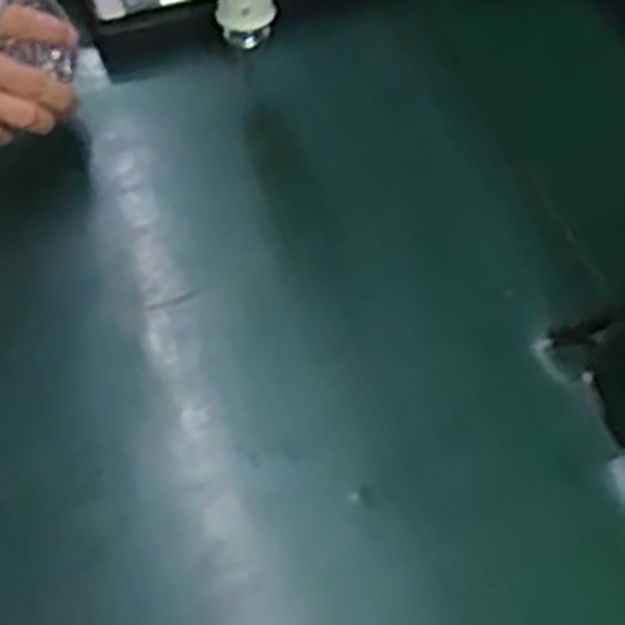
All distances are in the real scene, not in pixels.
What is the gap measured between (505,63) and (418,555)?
1.390 feet

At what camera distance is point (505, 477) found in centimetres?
53.7

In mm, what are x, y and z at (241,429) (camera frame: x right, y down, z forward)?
(-37, 60, 546)

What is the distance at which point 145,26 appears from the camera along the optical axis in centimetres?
73.3

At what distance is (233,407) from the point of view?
21.83 inches

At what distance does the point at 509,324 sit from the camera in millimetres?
591

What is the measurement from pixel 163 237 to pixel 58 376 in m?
0.111

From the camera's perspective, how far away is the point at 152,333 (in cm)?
58.2

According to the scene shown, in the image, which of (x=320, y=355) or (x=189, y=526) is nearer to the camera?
(x=189, y=526)

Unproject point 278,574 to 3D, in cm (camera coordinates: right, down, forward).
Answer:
(-1.6, 12.3, 50.5)

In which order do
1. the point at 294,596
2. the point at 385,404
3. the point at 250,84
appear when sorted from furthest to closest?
1. the point at 250,84
2. the point at 385,404
3. the point at 294,596

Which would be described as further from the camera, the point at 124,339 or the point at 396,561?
the point at 124,339

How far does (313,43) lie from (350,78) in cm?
4.5

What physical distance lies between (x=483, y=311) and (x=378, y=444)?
0.346ft

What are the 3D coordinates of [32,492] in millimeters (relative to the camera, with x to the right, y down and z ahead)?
(-138, 88, 520)

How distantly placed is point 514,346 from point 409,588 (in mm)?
150

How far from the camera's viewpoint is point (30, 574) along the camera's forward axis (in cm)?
49.3

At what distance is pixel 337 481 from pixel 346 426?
32mm

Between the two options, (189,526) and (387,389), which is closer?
(189,526)

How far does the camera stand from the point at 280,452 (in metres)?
0.541

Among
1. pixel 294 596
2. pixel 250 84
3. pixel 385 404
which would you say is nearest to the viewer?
pixel 294 596

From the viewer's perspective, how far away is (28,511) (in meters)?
0.513

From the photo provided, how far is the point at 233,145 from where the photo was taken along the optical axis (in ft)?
2.260
